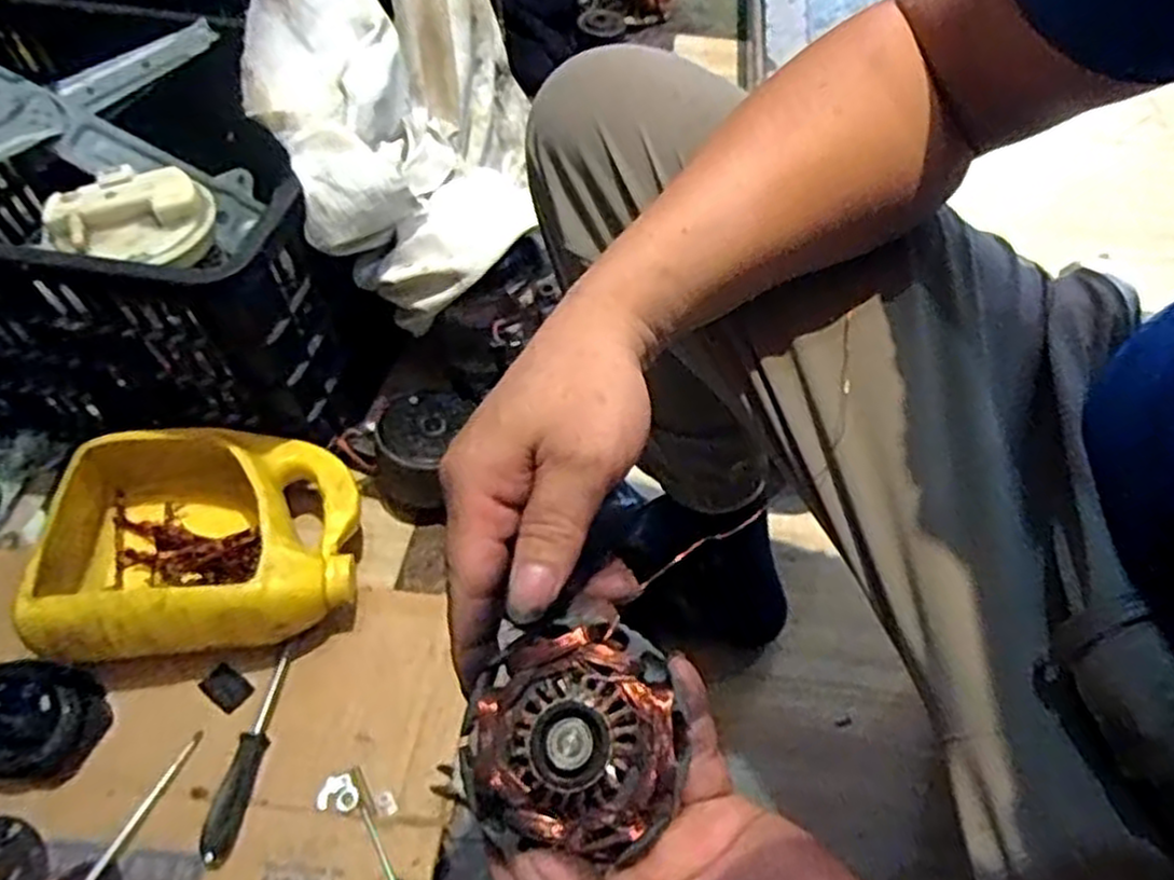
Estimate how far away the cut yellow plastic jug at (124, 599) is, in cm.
65.8
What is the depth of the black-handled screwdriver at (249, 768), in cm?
59.6
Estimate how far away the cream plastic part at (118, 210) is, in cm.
63.0
